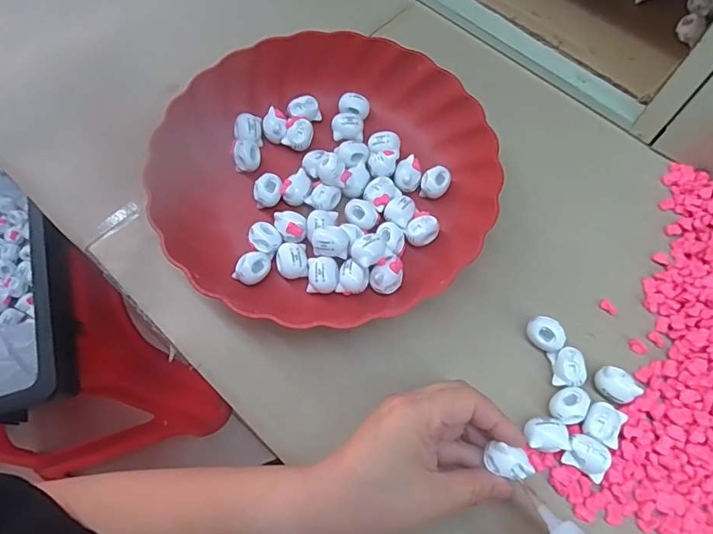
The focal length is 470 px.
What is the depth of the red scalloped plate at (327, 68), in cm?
35.7
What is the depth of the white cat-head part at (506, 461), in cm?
26.9
